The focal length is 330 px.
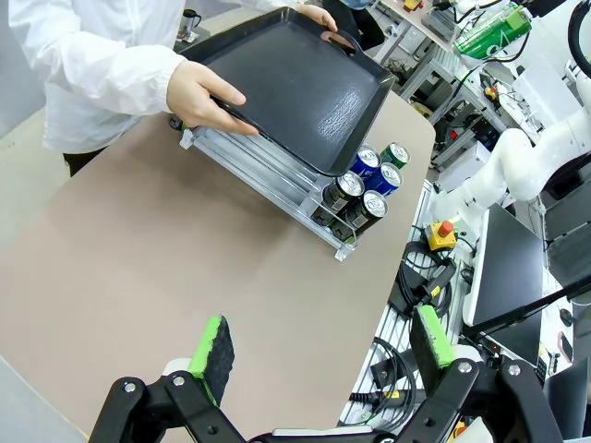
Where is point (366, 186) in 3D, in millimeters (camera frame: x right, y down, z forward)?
(132, -71, 608)

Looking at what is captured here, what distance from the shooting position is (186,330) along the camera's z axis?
0.454m

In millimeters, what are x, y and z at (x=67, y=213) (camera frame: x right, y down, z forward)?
(-360, -18, 445)

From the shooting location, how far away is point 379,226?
0.715 m

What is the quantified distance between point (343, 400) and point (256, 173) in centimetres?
43.7

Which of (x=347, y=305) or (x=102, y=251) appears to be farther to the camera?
(x=347, y=305)

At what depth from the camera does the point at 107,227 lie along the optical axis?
46.7cm

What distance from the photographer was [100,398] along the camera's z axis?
356 millimetres

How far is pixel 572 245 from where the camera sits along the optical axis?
9.272 ft

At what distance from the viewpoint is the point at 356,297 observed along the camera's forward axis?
1.980ft

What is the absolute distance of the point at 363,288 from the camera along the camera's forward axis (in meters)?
0.620

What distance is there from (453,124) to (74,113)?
275.4 centimetres

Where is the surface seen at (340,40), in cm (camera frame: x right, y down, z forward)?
(9.8, -40.1, 64.4)

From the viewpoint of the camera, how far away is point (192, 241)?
52.0 cm

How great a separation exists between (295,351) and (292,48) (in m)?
0.564

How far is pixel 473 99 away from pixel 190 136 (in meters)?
2.041

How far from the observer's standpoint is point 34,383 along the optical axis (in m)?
0.318

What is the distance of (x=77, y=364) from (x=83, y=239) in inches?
7.41

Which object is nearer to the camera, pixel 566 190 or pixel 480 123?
pixel 480 123

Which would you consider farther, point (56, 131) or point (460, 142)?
point (460, 142)

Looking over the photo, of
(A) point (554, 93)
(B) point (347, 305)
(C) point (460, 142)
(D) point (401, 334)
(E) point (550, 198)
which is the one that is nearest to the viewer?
(B) point (347, 305)

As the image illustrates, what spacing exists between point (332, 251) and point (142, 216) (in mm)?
347

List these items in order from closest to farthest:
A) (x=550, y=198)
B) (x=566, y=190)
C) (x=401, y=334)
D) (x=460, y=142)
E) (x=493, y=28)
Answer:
(x=493, y=28), (x=401, y=334), (x=460, y=142), (x=566, y=190), (x=550, y=198)
